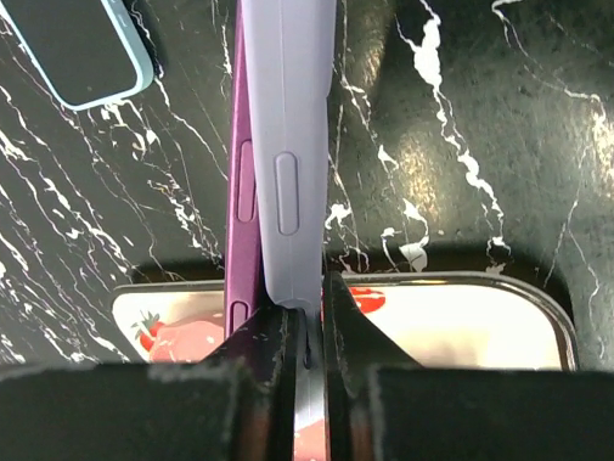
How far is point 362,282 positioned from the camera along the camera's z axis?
0.877 ft

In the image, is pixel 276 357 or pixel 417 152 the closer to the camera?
pixel 276 357

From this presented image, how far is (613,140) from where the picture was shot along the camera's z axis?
0.19 meters

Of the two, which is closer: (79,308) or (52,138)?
(52,138)

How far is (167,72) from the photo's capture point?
25.7cm

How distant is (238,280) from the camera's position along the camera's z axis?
0.348ft

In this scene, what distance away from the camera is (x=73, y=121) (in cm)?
31.2

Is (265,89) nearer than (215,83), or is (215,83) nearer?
(265,89)

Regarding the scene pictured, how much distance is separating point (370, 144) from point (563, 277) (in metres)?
0.12

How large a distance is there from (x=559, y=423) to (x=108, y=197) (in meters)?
0.35

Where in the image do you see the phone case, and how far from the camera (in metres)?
(44, 1), 0.248 metres

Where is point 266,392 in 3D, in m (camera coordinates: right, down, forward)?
(-0.005, 0.021, 0.063)

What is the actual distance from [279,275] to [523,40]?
146mm

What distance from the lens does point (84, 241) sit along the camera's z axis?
1.290 ft

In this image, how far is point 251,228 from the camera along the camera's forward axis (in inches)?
3.94

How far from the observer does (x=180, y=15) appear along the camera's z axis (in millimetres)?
233

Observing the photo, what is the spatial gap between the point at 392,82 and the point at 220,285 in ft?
0.61

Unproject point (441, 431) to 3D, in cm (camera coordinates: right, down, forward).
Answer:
(0.9, 1.3, 3.2)

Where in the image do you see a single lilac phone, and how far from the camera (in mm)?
(289, 67), 70 mm
